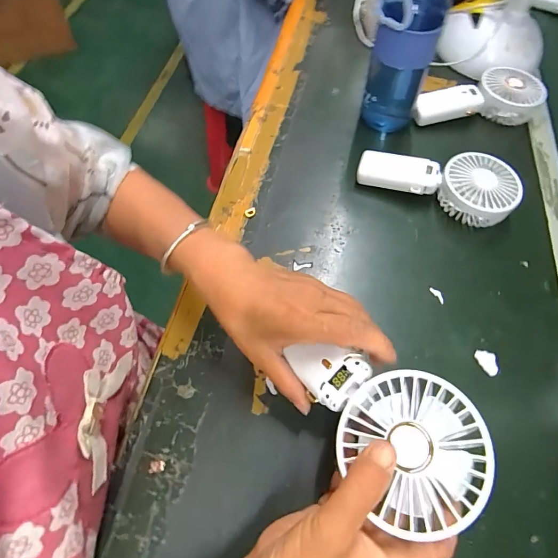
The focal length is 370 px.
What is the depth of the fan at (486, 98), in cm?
54.3
